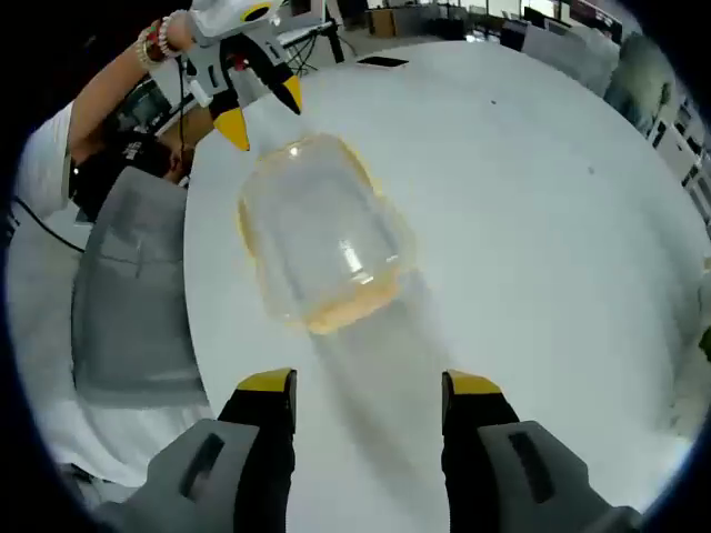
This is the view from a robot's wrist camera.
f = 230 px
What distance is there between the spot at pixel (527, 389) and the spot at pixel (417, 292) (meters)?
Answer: 0.137m
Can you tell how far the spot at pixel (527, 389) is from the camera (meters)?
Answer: 0.147m
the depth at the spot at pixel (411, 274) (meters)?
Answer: 0.210m
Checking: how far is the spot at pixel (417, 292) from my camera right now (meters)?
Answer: 0.202m
